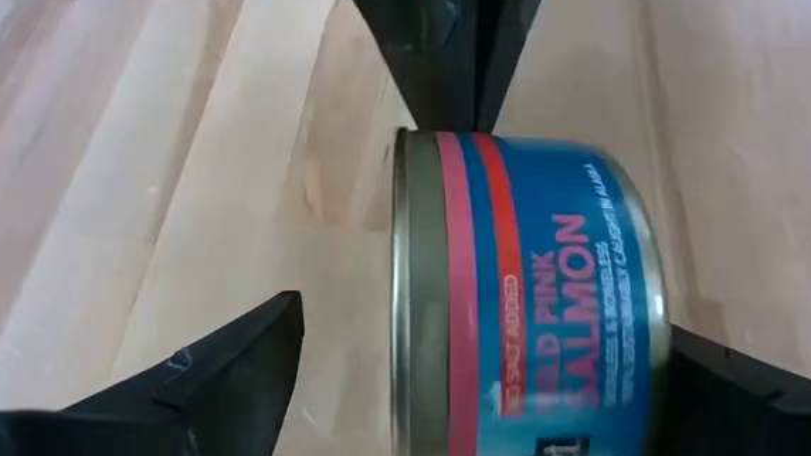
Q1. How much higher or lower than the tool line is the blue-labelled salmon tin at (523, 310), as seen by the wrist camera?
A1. Up 20 mm.

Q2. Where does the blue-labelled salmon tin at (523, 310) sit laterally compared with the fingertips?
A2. Right 8 mm.

